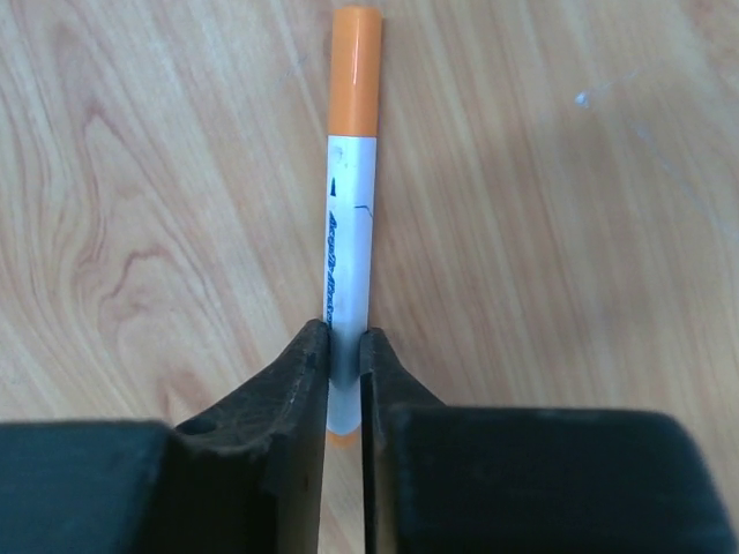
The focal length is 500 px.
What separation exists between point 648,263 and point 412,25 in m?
0.095

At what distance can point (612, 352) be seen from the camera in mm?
154

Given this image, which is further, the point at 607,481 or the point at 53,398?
the point at 53,398

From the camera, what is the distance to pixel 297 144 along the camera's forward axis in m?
0.135

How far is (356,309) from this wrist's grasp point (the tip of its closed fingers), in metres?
0.013

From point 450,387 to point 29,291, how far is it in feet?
0.435

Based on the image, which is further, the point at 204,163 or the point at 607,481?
the point at 204,163

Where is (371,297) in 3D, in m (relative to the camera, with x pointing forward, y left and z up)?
(0.148, 0.000, -0.006)

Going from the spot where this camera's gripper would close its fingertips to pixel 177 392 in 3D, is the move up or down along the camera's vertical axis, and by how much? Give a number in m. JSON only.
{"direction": "down", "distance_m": 0.020}

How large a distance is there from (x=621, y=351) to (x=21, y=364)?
189mm

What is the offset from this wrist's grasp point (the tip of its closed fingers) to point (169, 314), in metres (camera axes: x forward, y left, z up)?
(0.001, 0.054, 0.006)

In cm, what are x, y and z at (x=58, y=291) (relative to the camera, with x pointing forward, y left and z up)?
(14.8, 9.4, -0.4)

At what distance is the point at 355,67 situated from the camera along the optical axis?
0.122 metres

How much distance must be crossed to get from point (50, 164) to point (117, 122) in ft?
0.077

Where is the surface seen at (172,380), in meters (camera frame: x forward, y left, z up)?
(0.157, 0.063, -0.033)

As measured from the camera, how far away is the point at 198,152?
0.136 metres

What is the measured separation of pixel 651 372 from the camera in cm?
15.6

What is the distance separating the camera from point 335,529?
0.571ft

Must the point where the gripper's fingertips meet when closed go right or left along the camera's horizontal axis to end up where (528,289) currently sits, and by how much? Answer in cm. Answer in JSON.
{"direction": "right", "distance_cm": 5.5}

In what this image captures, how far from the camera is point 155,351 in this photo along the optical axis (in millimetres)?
154

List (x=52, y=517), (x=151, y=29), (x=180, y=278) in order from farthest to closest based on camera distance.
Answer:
(x=180, y=278), (x=151, y=29), (x=52, y=517)

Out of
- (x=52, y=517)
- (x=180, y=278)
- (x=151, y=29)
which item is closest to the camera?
(x=52, y=517)

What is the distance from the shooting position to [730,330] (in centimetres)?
15.2

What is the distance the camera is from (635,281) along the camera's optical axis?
14.7 cm

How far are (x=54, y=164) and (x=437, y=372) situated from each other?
12.7cm

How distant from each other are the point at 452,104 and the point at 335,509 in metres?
0.137
